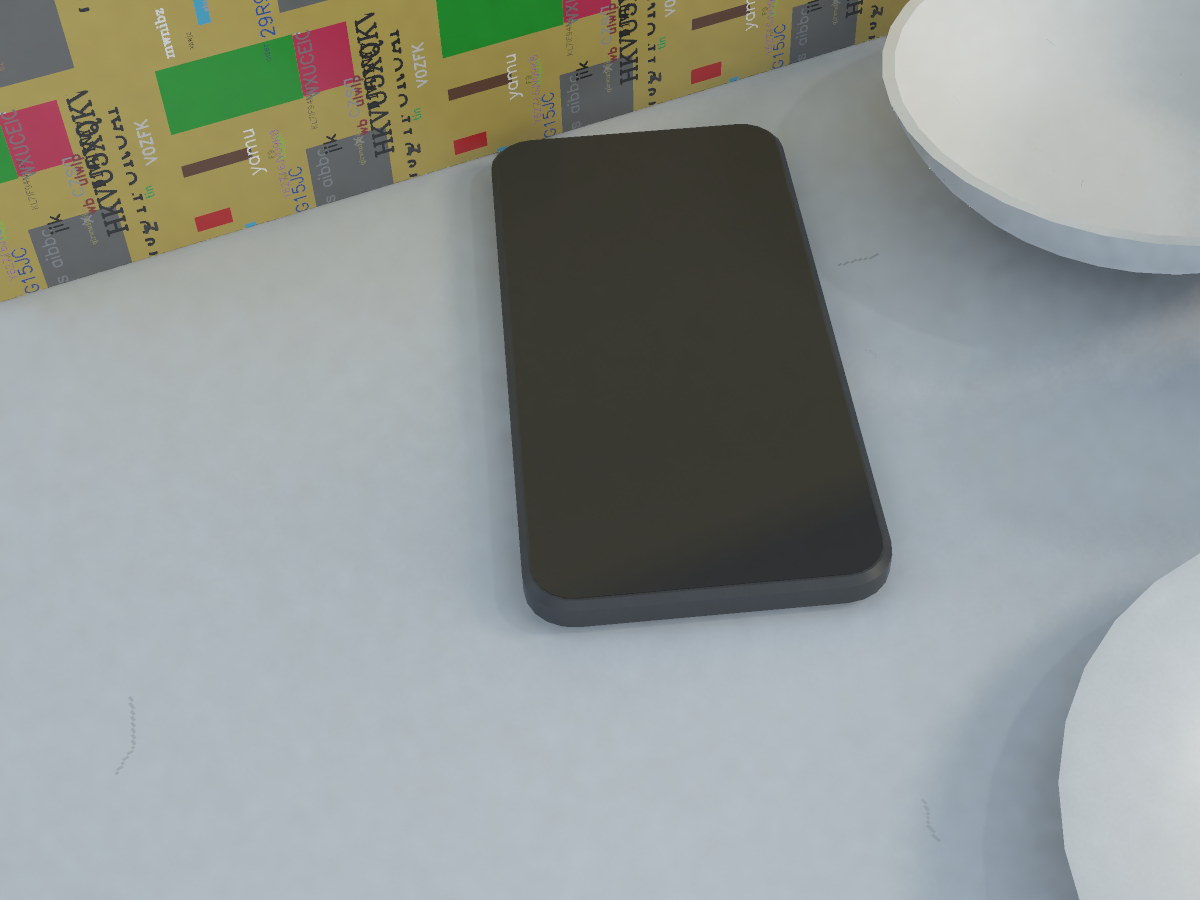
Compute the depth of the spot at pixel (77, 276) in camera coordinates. approximately 16.3in
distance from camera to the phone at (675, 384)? approximately 14.7in
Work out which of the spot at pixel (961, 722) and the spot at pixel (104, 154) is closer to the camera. the spot at pixel (961, 722)
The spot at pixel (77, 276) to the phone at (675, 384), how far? approximately 6.0in
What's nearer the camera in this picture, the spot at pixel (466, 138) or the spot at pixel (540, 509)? the spot at pixel (540, 509)
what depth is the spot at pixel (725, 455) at approximately 14.1in
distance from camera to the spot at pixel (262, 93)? approximately 15.9in
